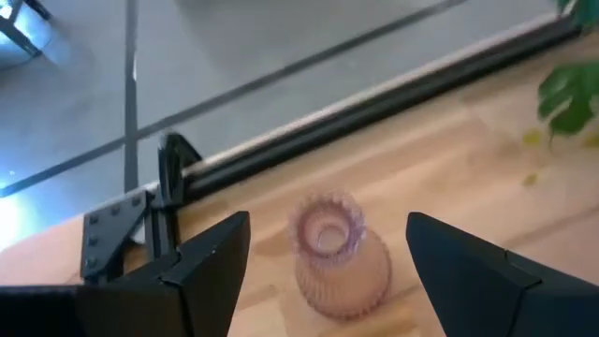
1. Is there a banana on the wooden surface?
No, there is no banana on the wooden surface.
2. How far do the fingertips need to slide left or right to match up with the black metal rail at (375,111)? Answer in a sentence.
Laterally, the black metal rail at (375,111) lies away from the gripper tips by 4.8 cm to the right.
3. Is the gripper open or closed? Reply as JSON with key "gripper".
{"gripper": "open"}
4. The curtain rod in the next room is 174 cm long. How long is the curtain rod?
The curtain rod is 174 cm long.
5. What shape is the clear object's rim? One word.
Round
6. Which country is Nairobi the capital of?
Nairobi is the capital of Kenya.
